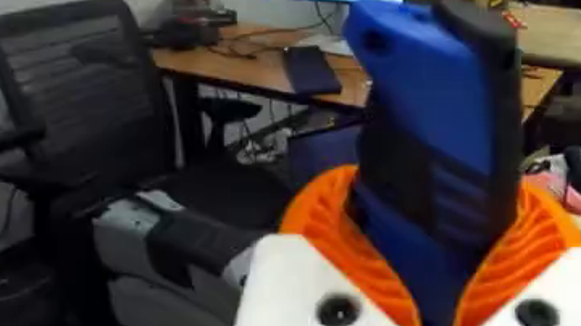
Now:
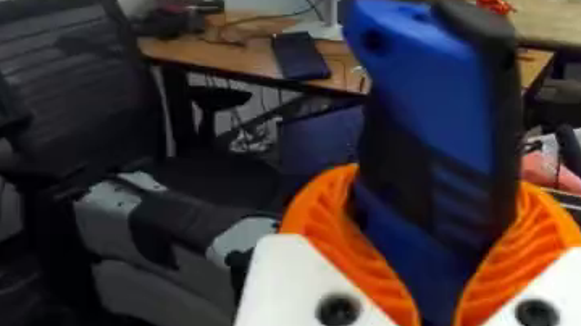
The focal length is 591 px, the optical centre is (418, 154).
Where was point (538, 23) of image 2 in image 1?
[547, 41]
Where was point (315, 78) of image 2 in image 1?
[325, 92]
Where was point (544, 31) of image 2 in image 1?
[553, 49]
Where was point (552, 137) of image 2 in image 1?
[560, 158]
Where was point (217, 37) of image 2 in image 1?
[229, 50]
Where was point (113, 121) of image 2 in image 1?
[125, 131]
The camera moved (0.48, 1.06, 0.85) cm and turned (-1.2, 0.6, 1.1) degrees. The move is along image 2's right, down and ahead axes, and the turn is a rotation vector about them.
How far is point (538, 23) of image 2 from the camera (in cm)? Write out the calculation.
In image 1: (547, 41)
Lens distortion: small
Corrected for the turn = (547, 41) rotated by (1.2, -0.6, -1.1) degrees = (539, 26)
Parallax in y = 26 − 23 = 3 px, too small to triangulate
Estimated depth ≈ 231.8 cm
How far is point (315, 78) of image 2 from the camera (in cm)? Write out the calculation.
In image 1: (325, 92)
Lens distortion: small
Corrected for the turn = (325, 92) rotated by (1.2, -0.6, -1.1) degrees = (317, 81)
Parallax in y = 81 − 78 = 3 px, too small to triangulate
Estimated depth ≈ 163.5 cm
